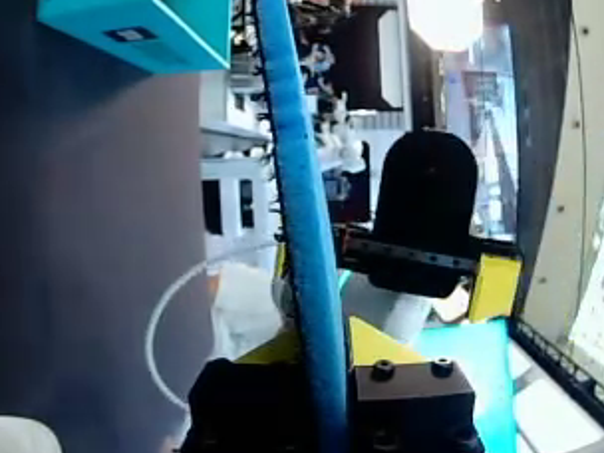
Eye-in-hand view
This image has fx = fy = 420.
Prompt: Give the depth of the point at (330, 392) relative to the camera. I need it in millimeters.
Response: 75 millimeters

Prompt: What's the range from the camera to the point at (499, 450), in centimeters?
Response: 144.3 centimeters

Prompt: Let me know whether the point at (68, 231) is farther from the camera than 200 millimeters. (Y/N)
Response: Y

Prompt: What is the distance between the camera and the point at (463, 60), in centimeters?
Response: 583.2 centimeters

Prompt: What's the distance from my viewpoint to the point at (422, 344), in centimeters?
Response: 165.7 centimeters

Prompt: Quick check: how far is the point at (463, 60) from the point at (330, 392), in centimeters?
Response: 678.9 centimeters

